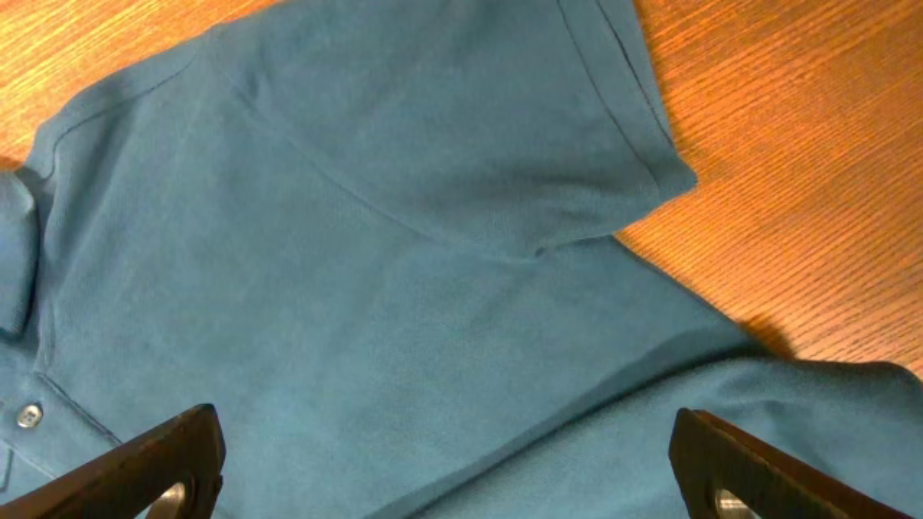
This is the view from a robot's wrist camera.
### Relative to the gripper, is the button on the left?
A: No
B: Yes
B

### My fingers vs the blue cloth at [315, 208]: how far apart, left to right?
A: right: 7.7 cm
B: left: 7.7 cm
B

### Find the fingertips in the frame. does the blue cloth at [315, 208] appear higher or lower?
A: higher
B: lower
A

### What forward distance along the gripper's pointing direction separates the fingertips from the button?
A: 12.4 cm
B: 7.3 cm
A

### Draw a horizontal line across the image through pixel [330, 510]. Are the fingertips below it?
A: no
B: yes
A

